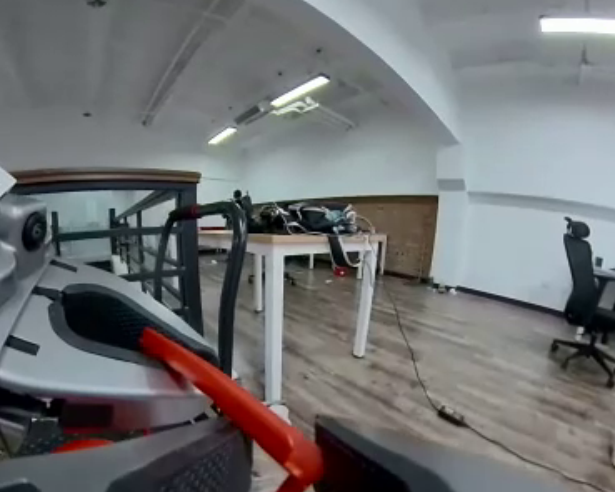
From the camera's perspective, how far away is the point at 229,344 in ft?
1.363

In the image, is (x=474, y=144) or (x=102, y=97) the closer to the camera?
(x=474, y=144)

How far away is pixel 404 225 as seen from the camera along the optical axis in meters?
4.256

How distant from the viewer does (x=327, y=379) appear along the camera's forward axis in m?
1.233

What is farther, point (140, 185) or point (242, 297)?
point (242, 297)

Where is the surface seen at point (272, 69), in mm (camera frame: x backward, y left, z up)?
(-3823, 507, 2917)

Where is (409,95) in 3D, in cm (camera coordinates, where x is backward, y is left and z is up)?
(-232.5, -100.1, 149.3)

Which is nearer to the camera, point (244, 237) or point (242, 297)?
point (244, 237)

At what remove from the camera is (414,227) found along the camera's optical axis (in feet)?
13.569

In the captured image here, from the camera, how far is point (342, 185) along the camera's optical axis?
16.684 ft

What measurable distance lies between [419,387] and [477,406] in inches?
12.76

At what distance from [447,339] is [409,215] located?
2721 mm

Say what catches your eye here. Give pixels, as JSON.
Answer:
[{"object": "handle", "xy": [245, 426]}]

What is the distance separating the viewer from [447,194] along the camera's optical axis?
358.8cm

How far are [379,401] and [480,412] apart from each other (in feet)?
1.741

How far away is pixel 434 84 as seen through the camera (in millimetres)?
2566

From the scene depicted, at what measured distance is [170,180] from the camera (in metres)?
0.916

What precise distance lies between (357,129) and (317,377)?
15.234ft
